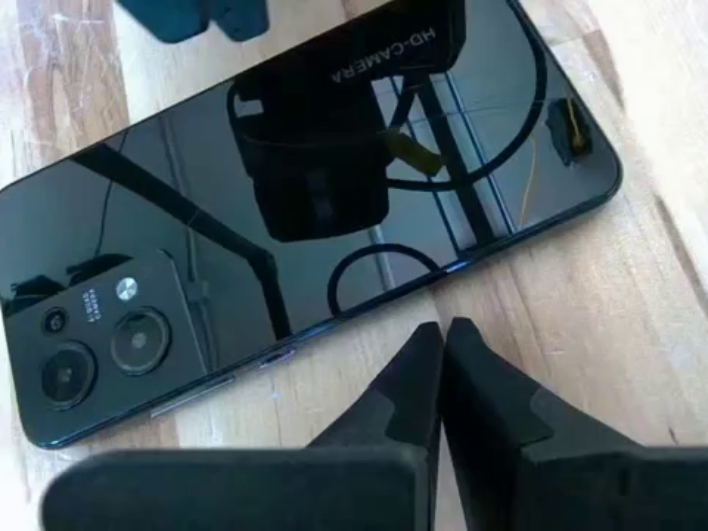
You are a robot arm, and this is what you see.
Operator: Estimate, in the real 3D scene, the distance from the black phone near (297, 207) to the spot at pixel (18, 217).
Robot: 80 mm
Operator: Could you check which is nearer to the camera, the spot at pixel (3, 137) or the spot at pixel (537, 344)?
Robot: the spot at pixel (537, 344)
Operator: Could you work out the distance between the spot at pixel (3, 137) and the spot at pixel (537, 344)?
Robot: 160 mm
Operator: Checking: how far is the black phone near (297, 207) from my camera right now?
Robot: 119 mm
